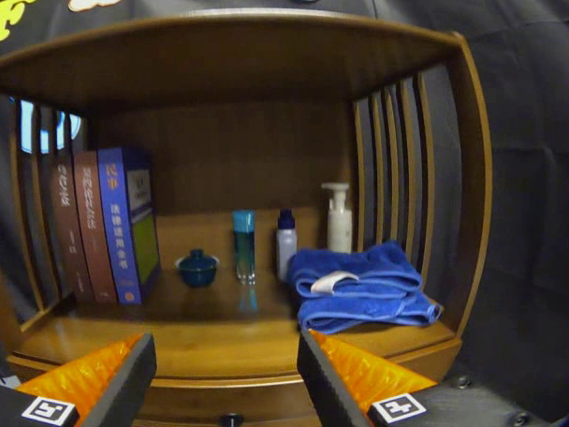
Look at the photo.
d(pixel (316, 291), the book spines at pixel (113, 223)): 29.8 cm
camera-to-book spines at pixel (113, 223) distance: 38.8 cm
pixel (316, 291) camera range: 35.1 cm
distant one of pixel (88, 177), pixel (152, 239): pixel (152, 239)
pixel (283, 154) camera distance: 59.1 cm
